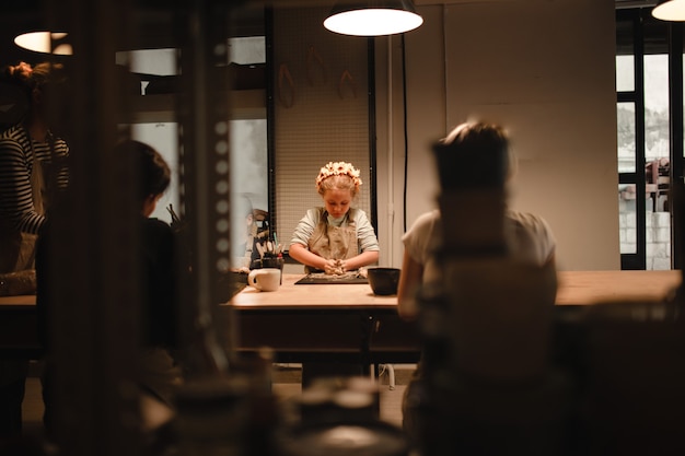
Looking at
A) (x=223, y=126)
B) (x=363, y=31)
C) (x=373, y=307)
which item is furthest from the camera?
(x=363, y=31)

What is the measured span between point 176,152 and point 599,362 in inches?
28.5

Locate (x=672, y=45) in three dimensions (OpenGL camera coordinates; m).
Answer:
(2.72, 1.50, -5.18)

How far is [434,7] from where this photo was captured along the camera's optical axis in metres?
5.09

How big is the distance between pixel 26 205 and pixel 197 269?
1.97 m

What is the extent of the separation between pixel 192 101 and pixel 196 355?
400 mm

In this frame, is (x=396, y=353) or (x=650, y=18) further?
(x=650, y=18)

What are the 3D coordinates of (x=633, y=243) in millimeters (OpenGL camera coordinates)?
(2497, -132, -5402)

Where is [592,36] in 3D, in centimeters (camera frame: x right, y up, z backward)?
(199, 152, -500)

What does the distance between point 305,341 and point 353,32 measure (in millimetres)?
1668

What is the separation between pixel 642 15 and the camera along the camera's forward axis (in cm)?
523

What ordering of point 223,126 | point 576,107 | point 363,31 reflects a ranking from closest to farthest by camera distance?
point 223,126 < point 363,31 < point 576,107

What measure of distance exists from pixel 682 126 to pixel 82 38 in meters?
5.48

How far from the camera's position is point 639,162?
17.3ft

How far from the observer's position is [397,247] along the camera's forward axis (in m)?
5.16

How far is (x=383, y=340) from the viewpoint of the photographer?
2.77 m

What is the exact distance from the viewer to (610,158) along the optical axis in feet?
16.4

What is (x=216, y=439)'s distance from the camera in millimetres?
700

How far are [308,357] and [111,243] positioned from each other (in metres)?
2.11

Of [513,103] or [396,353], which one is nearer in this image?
[396,353]

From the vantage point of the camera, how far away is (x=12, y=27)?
17.3 feet

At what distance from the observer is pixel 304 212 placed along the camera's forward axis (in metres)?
5.21

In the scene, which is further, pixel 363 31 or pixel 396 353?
pixel 363 31
